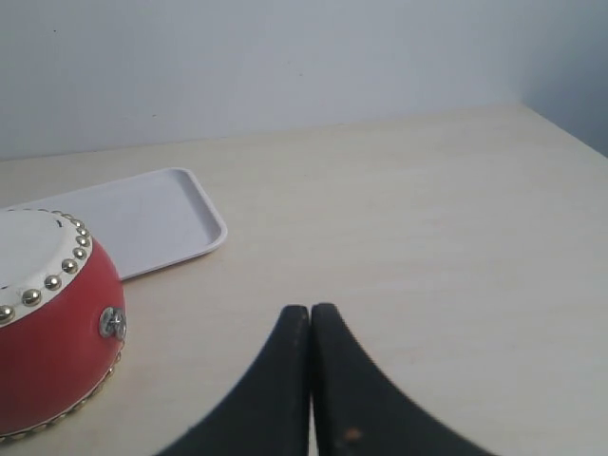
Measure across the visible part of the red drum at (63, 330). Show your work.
Real span ≈ 13.1 cm
Edges: (63, 213), (63, 416)
Apparent span = 416 - 213 = 203 px
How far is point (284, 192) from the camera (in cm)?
54.0
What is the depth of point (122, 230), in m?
0.488
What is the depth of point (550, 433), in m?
0.284
